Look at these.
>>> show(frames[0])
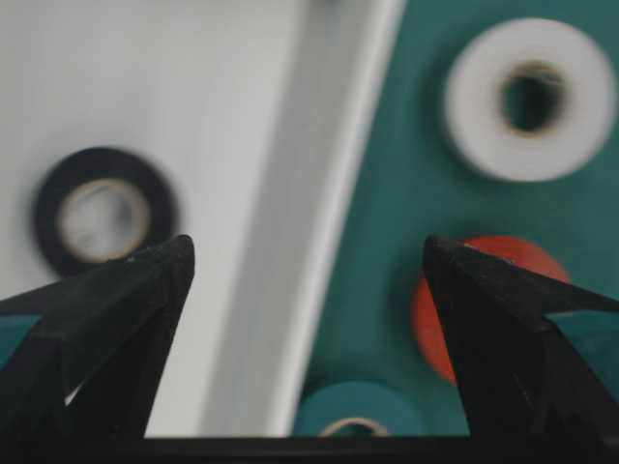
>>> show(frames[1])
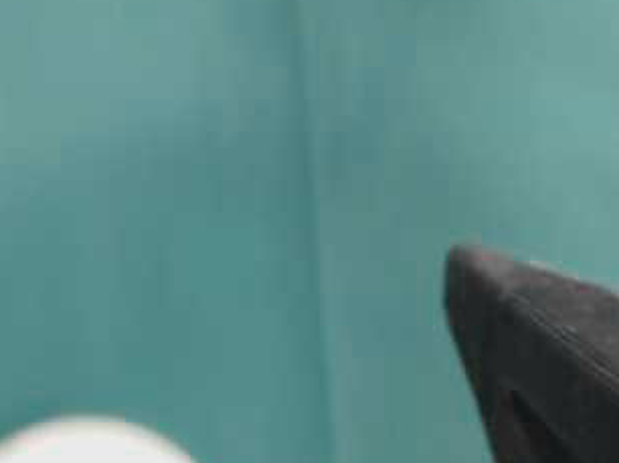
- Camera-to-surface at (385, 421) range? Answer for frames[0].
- 0.29 metres
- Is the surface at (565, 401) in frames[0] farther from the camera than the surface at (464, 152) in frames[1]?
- No
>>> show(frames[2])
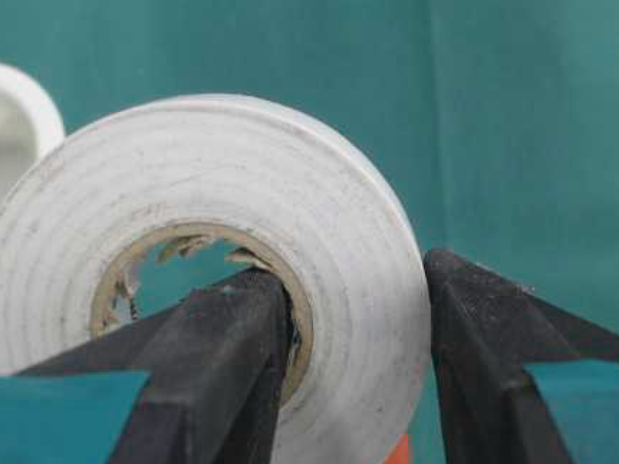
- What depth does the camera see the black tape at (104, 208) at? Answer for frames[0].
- 0.30 metres
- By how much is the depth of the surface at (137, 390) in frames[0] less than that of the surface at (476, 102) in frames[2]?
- 0.25 metres
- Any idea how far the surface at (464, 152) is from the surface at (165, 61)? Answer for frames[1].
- 0.10 metres
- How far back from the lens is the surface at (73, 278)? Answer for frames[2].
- 0.14 metres
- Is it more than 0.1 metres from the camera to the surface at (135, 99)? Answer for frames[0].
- Yes
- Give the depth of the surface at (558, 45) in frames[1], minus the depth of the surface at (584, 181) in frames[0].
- 0.11 metres
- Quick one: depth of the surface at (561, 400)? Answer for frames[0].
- 0.09 metres
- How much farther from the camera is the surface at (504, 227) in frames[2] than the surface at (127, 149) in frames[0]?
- 0.08 metres
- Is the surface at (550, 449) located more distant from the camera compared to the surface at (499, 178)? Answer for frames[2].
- No
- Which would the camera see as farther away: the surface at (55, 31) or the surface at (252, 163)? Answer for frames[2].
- The surface at (55, 31)
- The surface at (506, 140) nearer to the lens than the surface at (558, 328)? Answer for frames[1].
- No
